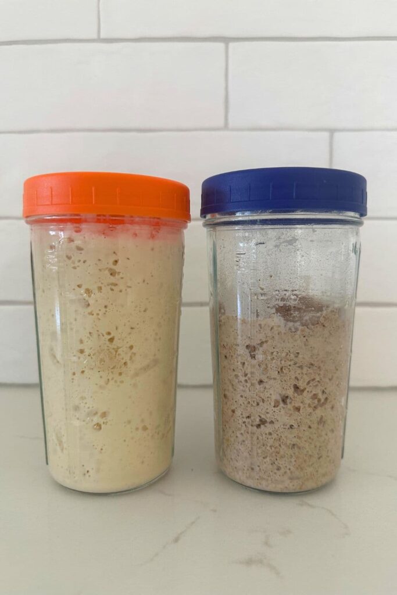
From where the picture was taken, the blue plastic lid at (285, 191) is about 0.345m away.
Relative to the camera, the orange plastic lid at (105, 195) sits at a depth of 0.344m.
The wide-mouth mason jar at (282, 319) lies at roughly 0.363m from the camera.
From the lens, the white sourdough starter at (108, 349) is about 0.361m away.
The orange plastic lid at (105, 195) and the blue plastic lid at (285, 191) are 0.095m apart.
The z-distance from the camera to the spot at pixel (7, 36) is 0.521m.
